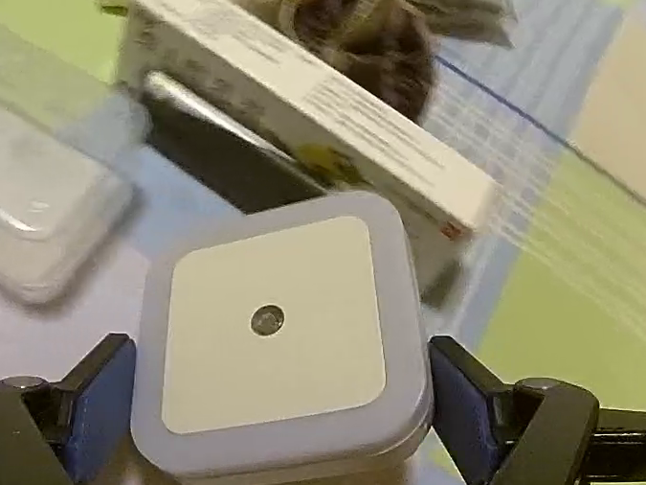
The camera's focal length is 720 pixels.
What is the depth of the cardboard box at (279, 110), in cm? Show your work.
True size ≈ 12.2 cm
Endpoints: (130, 7), (467, 240)
Size in pixels = √((467 - 130)² + (240 - 7)²) = 410 px
Distance = focal length · true size / size in pixels = 720 · 12.2 / 410 = 21.4 cm
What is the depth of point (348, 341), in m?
0.118
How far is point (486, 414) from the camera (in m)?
0.098
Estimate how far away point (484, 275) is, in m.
0.237
